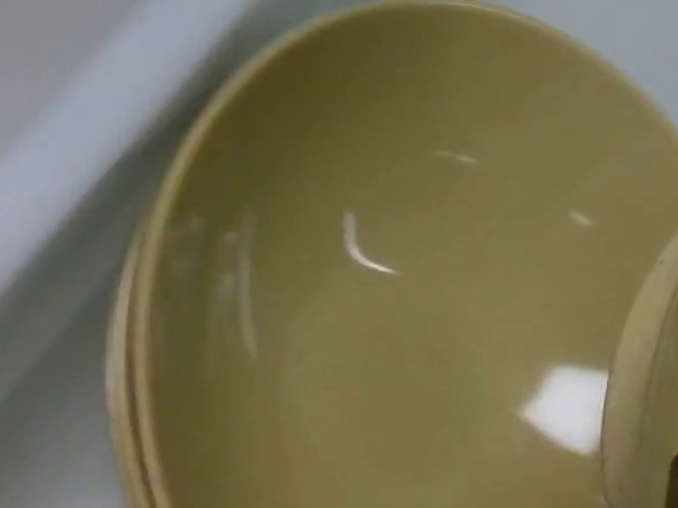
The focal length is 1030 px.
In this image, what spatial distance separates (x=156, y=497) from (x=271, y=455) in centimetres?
7.0

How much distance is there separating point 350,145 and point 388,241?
0.040 meters

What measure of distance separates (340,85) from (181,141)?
55 millimetres

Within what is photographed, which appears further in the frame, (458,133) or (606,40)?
(606,40)

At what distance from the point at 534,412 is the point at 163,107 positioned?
0.564 ft

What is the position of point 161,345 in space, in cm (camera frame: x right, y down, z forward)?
(-4.8, 2.5, 28.2)

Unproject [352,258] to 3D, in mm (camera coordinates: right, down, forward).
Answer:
(5, 2, 346)

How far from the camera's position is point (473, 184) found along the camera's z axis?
13.71 inches

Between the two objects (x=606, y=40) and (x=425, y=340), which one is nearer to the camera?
(x=425, y=340)

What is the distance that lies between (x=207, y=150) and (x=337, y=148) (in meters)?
0.062

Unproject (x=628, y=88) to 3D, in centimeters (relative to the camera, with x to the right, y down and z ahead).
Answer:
(9.5, -5.4, 33.7)

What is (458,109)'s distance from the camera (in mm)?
333

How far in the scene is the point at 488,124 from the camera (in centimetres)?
33.8

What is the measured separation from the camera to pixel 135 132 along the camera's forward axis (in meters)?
0.265

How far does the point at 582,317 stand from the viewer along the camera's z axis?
35.8 cm

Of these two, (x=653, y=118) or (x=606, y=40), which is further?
(x=606, y=40)

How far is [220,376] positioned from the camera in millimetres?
314

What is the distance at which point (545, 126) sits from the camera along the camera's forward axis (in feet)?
1.115

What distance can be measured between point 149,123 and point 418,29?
3.61 inches

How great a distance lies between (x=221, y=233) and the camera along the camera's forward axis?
30.7 cm

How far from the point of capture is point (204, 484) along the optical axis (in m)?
0.292
